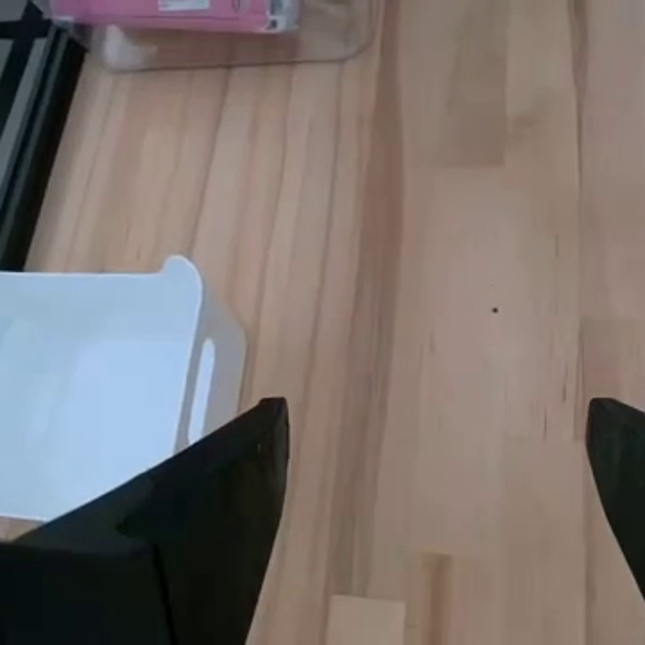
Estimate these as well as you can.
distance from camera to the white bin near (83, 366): 38.1 cm
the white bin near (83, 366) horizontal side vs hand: left
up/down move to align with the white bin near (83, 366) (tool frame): down: 9.8 cm
